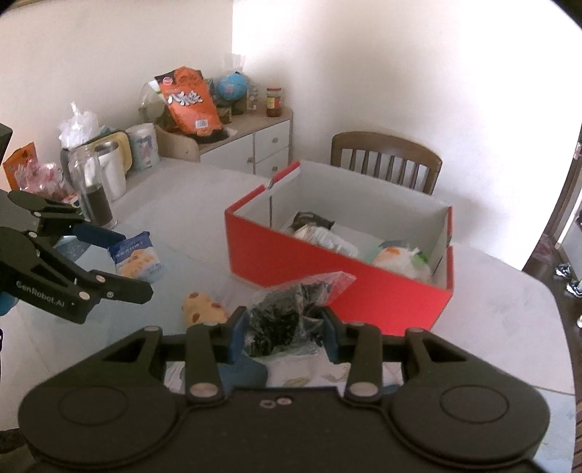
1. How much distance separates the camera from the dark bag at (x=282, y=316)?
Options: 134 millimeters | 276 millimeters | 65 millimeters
134 millimeters
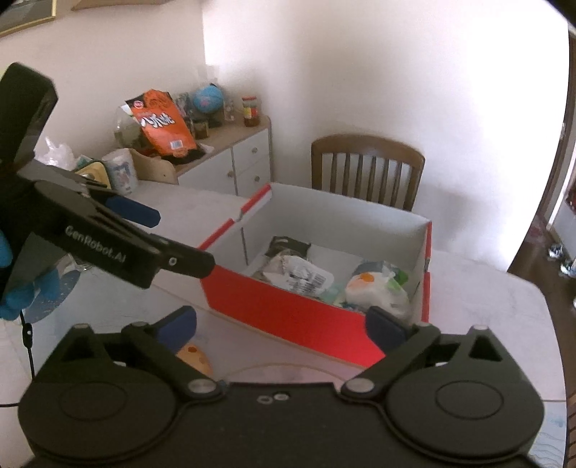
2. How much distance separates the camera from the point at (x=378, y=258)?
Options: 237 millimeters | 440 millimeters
440 millimeters
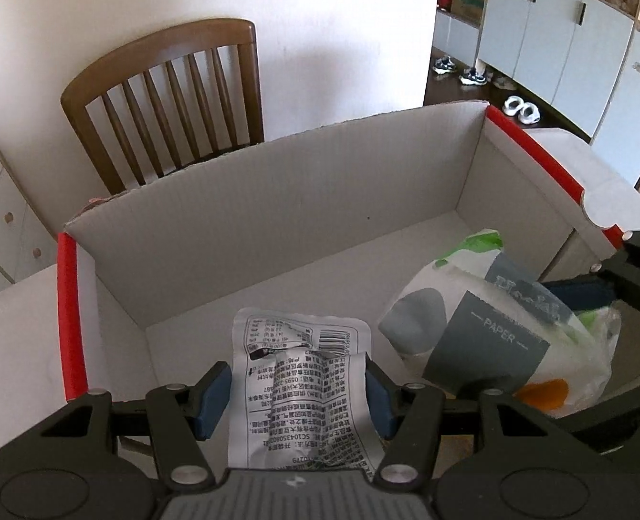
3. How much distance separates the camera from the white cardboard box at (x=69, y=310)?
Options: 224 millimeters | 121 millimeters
121 millimeters
